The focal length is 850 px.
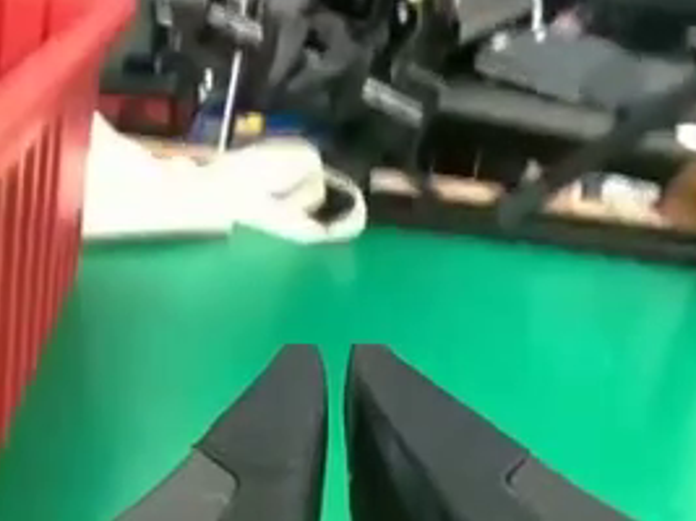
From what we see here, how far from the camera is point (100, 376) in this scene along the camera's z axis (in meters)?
0.494

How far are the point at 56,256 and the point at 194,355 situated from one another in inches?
4.46

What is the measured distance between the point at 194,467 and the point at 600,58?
134.6cm

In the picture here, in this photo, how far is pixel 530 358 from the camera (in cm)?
61.0

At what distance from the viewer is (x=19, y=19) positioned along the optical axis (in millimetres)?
541

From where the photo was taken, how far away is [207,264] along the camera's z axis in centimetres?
65.9

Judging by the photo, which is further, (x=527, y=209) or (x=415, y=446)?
(x=527, y=209)

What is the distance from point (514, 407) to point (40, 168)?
33.1cm

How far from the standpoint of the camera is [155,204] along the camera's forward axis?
707mm

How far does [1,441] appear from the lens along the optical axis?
393mm

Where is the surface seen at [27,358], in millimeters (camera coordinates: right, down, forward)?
(-171, 52, 432)

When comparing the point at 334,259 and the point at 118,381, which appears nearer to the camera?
the point at 118,381

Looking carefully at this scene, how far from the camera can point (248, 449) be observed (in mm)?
74

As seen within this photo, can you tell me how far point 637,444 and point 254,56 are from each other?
36.0cm

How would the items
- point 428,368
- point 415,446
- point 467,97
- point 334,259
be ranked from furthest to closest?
point 467,97 → point 334,259 → point 428,368 → point 415,446

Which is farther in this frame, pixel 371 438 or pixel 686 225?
pixel 686 225

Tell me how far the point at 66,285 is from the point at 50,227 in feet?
0.432

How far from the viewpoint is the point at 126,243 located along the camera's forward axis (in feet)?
2.199

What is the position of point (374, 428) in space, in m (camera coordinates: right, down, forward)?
(0.002, 0.017, 0.089)

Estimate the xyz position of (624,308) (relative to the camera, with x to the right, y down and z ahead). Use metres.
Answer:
(0.217, 0.038, 0.712)

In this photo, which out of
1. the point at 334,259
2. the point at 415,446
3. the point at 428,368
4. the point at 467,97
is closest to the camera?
the point at 415,446

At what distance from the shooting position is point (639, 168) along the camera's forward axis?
3.314 ft

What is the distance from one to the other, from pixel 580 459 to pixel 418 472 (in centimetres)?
46.0
